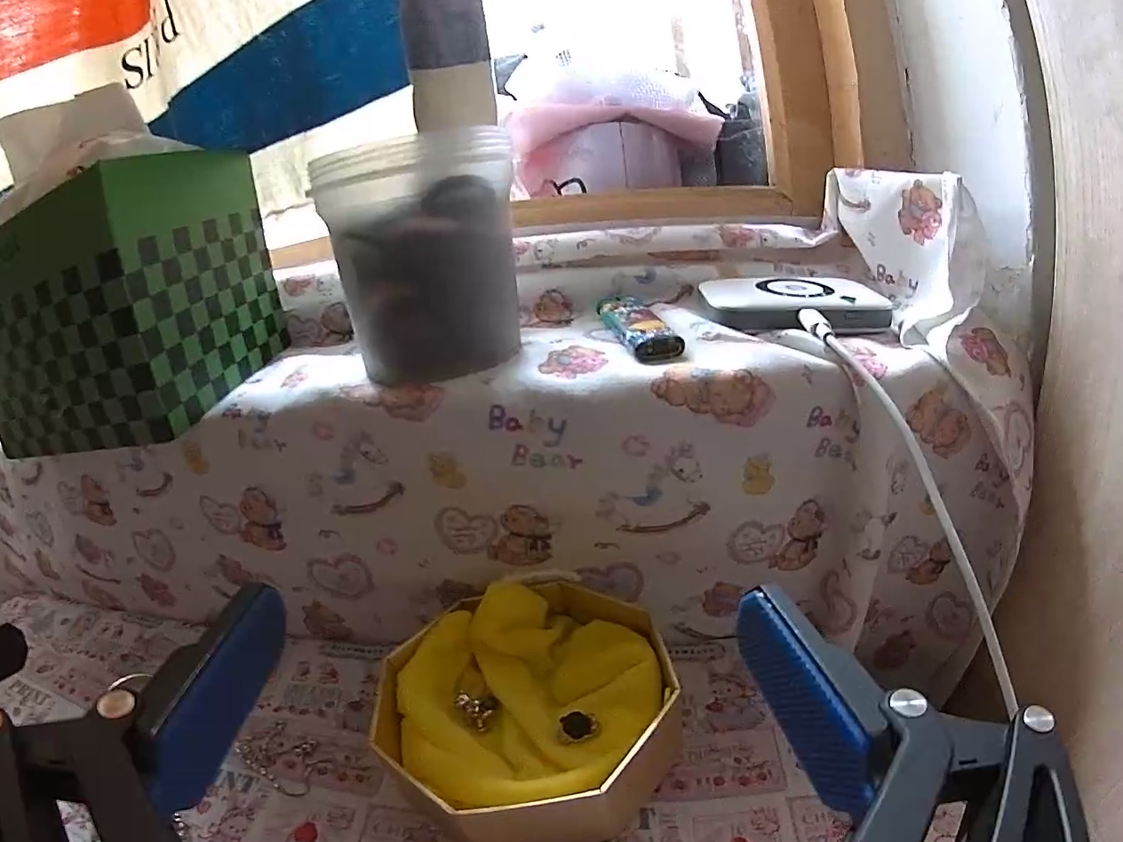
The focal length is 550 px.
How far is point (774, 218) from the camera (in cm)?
30.3
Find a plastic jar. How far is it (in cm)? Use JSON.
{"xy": [416, 214], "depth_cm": 19.9}
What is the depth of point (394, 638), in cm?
27.5
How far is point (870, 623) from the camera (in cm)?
24.2
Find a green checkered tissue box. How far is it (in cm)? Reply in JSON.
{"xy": [124, 302], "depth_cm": 18.1}
